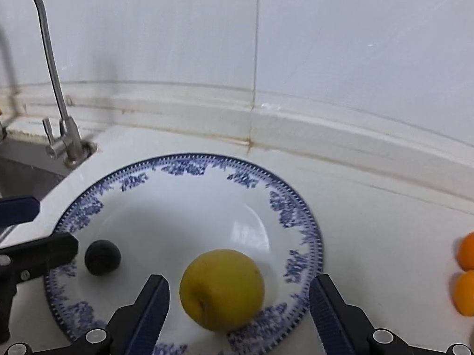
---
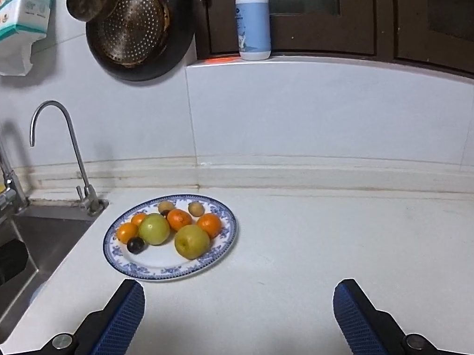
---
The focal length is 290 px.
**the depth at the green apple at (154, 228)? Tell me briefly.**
The depth is 16.6 inches.

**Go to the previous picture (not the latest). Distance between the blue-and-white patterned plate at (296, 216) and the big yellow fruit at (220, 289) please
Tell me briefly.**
About 4.2 inches.

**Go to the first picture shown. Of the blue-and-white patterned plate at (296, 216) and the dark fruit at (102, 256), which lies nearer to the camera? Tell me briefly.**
The dark fruit is closer to the camera.

